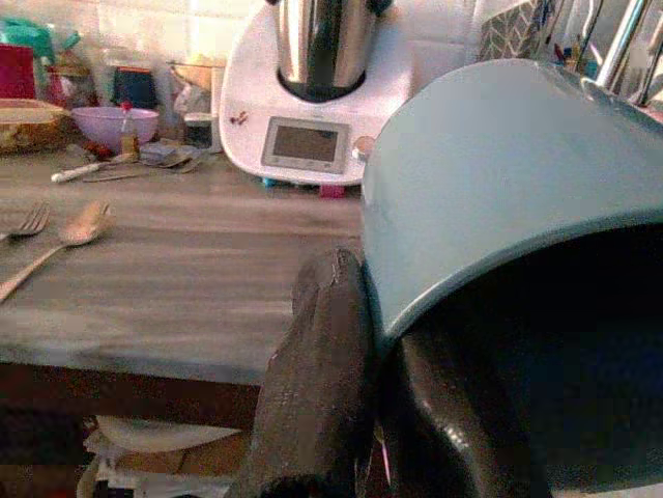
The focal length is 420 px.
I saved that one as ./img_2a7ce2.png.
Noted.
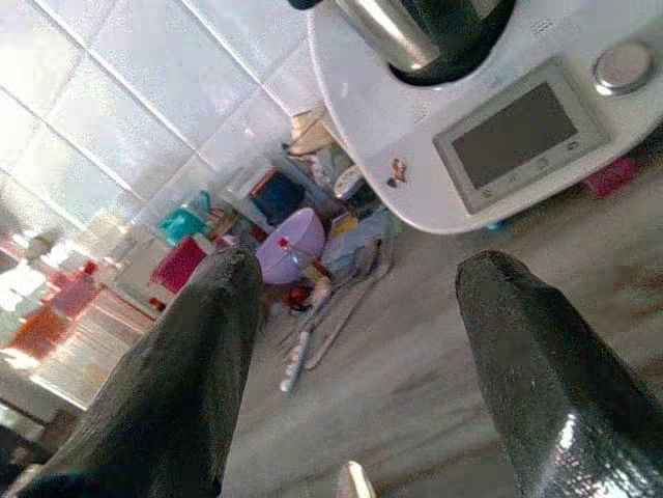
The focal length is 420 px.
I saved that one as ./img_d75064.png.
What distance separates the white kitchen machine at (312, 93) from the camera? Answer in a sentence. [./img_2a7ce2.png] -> The picture puts the white kitchen machine at (312, 93) at a depth of 65.3 centimeters.
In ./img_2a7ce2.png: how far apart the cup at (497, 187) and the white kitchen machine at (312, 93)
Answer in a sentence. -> The 3D distance between the cup at (497, 187) and the white kitchen machine at (312, 93) comes to 63.8 centimeters.
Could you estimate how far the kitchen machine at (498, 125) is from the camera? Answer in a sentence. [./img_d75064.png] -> The kitchen machine at (498, 125) is at a depth of 36.9 centimeters.
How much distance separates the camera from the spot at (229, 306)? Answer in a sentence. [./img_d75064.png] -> The camera is separated from the spot at (229, 306) by 7.5 centimeters.
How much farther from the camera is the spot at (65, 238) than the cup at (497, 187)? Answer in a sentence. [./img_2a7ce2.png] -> The front-to-back separation from the cup at (497, 187) back to the spot at (65, 238) is 32.2 centimeters.
